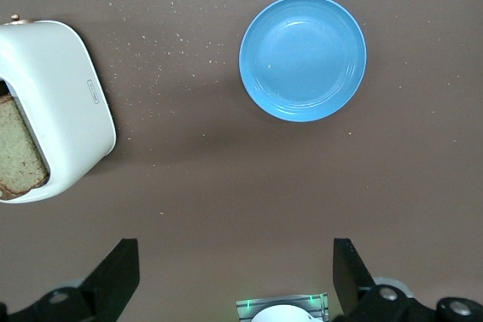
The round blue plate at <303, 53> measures 7.7 in across.
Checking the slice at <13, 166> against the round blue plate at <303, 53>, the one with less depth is the slice.
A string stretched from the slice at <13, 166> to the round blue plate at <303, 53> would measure 16.3 in.
